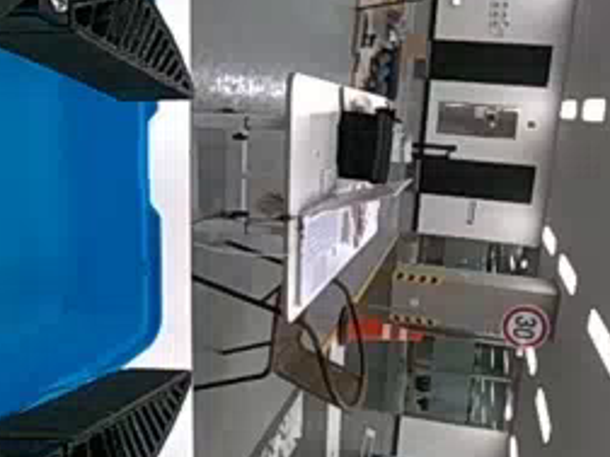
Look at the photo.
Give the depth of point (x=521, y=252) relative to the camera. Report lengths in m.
Maybe 10.209 m.
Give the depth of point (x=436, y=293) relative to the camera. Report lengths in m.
Maybe 8.512 m.
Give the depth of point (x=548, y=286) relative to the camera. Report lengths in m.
Maybe 8.038 m.
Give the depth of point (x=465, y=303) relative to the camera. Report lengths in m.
Maybe 8.367 m.
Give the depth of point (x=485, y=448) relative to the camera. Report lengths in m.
Maybe 9.996 m.
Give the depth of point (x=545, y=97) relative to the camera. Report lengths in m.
Maybe 9.283 m.
